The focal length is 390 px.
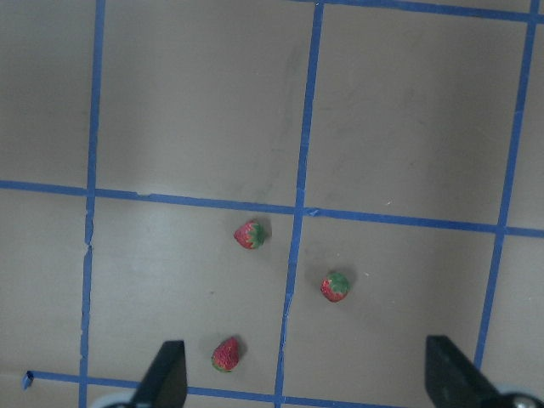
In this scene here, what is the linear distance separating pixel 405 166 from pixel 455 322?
0.20 meters

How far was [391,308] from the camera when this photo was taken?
47.3 cm

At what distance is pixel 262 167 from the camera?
45.5cm

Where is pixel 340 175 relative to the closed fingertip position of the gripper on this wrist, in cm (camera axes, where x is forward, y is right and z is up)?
(29.4, 6.5, 9.2)

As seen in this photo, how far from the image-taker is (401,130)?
446mm

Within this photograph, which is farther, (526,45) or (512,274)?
(512,274)

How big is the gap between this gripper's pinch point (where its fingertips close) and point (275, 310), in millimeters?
324

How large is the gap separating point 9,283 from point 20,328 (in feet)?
0.19

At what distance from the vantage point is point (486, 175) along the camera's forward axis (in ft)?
1.48

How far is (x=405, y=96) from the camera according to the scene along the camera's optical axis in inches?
17.39

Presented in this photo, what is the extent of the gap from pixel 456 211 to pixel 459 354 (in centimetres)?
36.5

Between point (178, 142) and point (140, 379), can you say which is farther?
point (140, 379)

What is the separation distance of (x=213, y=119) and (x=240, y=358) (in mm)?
289

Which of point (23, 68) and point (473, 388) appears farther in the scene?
point (23, 68)

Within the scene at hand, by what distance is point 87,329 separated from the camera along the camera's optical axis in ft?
1.58

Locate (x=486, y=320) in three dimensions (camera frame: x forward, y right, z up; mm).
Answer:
(473, 257, -139)

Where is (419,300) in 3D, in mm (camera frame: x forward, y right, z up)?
(472, 175, -114)

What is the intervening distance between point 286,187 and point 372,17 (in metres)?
0.21

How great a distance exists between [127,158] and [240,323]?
0.24 metres

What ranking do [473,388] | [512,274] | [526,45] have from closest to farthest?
[473,388] < [526,45] < [512,274]

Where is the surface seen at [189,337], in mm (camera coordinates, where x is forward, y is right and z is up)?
(483, -102, -162)

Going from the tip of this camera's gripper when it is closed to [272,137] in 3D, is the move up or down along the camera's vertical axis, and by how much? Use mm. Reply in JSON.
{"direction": "up", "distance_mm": 135}

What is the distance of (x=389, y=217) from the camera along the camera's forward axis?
459mm

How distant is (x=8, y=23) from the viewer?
43.8 cm

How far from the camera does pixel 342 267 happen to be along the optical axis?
46.8 cm

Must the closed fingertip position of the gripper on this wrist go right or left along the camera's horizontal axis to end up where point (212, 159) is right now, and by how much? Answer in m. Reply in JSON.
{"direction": "left", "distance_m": 0.081}

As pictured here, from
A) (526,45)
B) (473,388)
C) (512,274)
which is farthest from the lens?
(512,274)
